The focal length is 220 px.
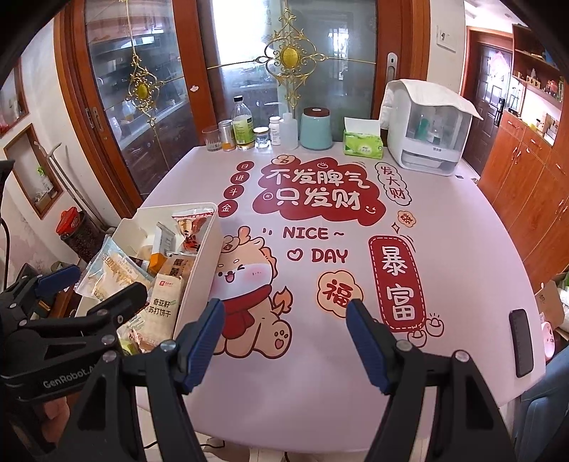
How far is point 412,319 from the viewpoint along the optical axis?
30.7 centimetres

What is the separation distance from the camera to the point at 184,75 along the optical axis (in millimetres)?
549

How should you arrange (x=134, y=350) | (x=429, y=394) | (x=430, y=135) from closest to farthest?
(x=429, y=394) < (x=134, y=350) < (x=430, y=135)

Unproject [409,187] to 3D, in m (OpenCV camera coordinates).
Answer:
(0.355, -0.163, 0.536)

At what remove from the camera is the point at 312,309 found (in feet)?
1.110

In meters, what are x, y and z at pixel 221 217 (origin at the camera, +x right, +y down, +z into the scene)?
(-0.150, -0.063, 0.490)

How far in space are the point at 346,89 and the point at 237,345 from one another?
2.661 ft

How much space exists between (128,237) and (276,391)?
436mm

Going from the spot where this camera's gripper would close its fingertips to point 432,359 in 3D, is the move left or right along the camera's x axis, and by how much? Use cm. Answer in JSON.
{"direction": "right", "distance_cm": 6.1}

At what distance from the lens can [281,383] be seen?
0.869 feet

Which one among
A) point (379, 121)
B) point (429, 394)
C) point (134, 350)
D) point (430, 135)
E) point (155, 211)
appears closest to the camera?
point (429, 394)

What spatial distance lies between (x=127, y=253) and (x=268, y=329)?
1.178 ft

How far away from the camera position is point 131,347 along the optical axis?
256 millimetres

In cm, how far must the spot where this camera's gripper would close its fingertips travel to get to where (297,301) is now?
22.7

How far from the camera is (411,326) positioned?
11.83 inches

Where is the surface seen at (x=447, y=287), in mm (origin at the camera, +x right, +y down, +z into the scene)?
(319, 85, 335)

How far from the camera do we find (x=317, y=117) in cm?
59.1

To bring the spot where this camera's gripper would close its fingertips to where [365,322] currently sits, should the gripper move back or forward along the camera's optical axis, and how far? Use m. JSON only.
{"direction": "back", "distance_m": 0.035}

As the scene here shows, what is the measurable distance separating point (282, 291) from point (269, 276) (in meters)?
0.039

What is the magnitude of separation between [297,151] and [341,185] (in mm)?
231

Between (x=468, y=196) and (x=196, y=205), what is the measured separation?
78.8 cm

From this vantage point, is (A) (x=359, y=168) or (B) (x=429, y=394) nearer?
(B) (x=429, y=394)

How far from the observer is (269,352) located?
0.296 m

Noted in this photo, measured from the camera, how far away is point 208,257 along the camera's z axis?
0.352m

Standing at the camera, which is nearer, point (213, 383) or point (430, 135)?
point (213, 383)

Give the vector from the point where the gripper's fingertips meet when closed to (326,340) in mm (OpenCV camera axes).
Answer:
(62, 108, 174)

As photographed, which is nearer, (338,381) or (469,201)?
(338,381)
